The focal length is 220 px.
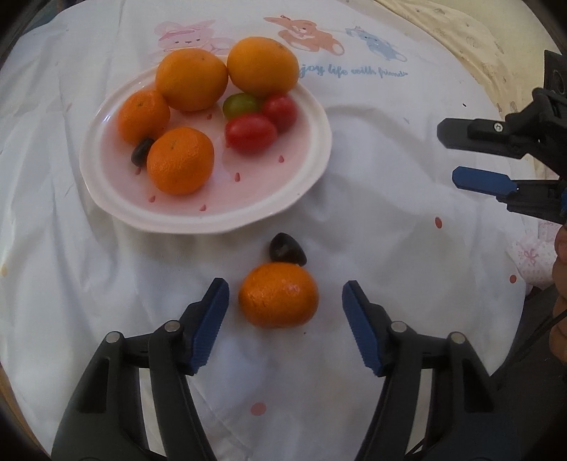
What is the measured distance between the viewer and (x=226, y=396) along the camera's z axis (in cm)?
9.7

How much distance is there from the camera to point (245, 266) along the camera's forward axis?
13.1 centimetres

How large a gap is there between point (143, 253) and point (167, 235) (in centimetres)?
1.9

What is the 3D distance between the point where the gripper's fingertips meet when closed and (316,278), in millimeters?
22

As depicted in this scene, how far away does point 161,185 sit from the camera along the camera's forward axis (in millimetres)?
115

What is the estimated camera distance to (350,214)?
0.511 ft

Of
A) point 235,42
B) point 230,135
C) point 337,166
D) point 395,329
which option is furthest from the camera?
point 235,42

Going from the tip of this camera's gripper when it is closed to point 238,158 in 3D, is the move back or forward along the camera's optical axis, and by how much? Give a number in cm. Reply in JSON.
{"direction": "forward", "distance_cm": 2.6}

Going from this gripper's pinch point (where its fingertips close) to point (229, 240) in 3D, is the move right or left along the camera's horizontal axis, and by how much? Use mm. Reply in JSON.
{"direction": "left", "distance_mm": 34}

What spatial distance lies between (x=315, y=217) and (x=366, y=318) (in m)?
0.09

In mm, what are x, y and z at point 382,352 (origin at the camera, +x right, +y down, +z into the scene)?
(36, 45, 64)

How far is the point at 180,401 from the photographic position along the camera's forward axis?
0.04 m

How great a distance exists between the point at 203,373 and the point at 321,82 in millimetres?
276

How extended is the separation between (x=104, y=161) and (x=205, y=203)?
87 millimetres

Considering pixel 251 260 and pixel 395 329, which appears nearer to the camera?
pixel 395 329

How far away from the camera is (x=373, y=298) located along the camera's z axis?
139 mm

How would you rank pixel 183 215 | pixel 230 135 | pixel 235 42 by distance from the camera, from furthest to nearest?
pixel 235 42
pixel 230 135
pixel 183 215

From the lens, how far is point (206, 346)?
0.256ft

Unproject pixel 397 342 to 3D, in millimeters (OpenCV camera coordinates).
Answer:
(42, 43, 66)

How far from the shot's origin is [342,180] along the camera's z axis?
0.16m

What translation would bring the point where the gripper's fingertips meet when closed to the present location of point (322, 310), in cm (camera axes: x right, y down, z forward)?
(2.5, 1.9, 0.1)

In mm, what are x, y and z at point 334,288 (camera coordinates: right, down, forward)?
(33, 41, 138)

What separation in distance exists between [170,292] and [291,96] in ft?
0.61

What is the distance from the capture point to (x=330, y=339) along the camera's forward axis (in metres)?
0.12

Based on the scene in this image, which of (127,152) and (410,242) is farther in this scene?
(410,242)

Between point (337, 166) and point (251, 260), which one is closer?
point (251, 260)

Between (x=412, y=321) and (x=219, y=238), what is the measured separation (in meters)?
0.15
